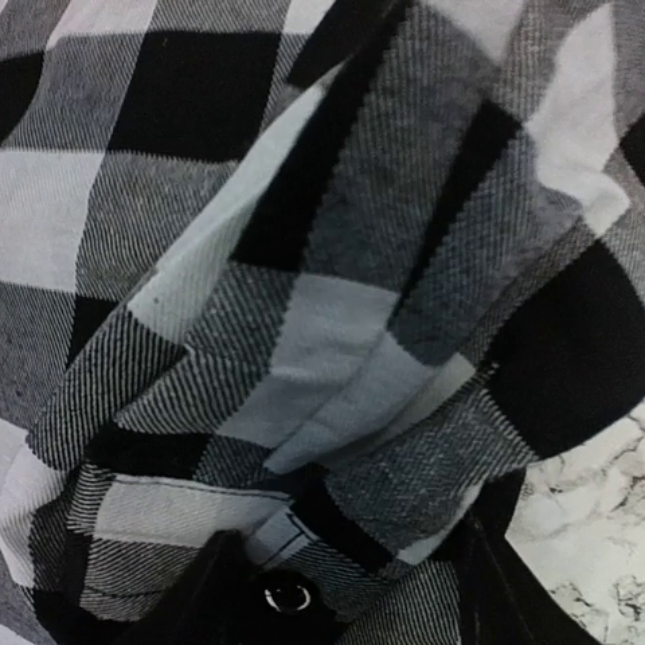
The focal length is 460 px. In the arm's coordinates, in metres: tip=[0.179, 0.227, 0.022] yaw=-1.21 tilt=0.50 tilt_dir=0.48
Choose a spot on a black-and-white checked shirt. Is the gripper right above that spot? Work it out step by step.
Black-and-white checked shirt: at (278, 272)
Where the gripper would land: (339, 553)
Error right in the picture ~ -0.009 m
Error up in the picture ~ 0.059 m
Picture right, in the arm's axes = (cos(yaw), sin(yaw)) = (cos(-1.21), sin(-1.21)) = (0.353, -0.936)
Picture up, in the arm's axes = (-sin(yaw), cos(yaw)) = (0.936, 0.353)
Move = error right * picture right + error up * picture up = -0.009 * (0.353, -0.936) + 0.059 * (0.936, 0.353) = (0.052, 0.029) m
Target = tip + move = (0.179, 0.227) + (0.052, 0.029) = (0.231, 0.256) m
Distance to move = sqrt(0.052**2 + 0.029**2) = 0.060 m
Lined up (within 0.02 m)? 0.060 >= 0.02, so no
